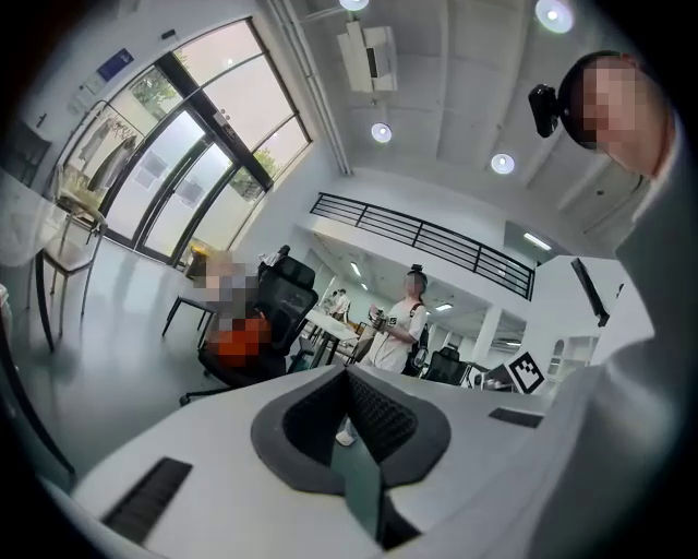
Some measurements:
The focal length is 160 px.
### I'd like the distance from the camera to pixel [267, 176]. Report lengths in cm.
329 centimetres

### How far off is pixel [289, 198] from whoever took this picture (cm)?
386 centimetres

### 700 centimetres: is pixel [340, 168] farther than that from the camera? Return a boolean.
false

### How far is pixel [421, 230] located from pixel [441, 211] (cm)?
84 centimetres

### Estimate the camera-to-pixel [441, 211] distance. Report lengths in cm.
374 centimetres

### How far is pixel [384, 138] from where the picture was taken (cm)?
329 centimetres

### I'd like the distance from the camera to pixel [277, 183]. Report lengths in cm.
346 centimetres

